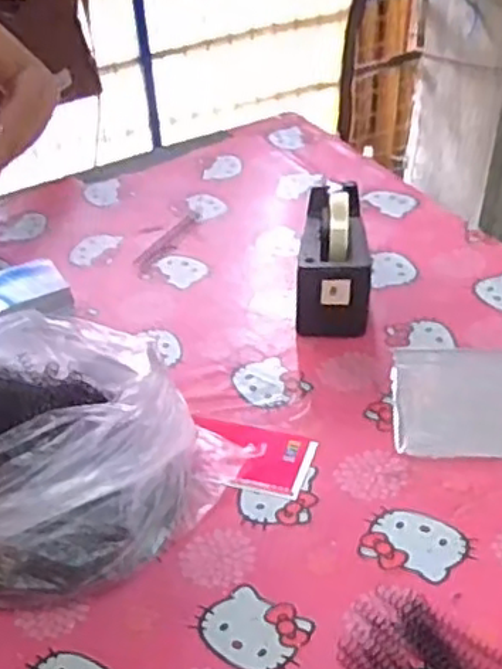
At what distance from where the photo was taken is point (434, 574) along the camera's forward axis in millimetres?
651

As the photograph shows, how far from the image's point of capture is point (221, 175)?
4.222 feet

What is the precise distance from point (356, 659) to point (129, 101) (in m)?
1.521

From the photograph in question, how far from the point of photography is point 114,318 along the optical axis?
975 mm

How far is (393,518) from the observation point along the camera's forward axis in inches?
27.74

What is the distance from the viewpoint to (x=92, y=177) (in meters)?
1.285

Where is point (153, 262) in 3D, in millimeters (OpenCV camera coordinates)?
(-132, -88, 1080)

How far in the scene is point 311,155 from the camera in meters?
1.294

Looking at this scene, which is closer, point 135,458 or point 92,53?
point 135,458

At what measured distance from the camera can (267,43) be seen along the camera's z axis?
6.626 feet

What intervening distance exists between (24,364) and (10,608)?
0.785 ft

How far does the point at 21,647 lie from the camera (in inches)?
23.64

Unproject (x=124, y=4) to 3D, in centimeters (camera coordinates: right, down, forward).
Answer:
(-27.2, -66.5, 178.3)

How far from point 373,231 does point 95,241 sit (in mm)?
373

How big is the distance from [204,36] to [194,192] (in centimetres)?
82.7

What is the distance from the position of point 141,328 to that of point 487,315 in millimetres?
400

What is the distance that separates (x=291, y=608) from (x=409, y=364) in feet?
1.111

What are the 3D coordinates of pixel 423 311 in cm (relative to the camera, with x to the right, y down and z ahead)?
(19.6, -2.0, 96.2)

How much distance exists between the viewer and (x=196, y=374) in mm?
876
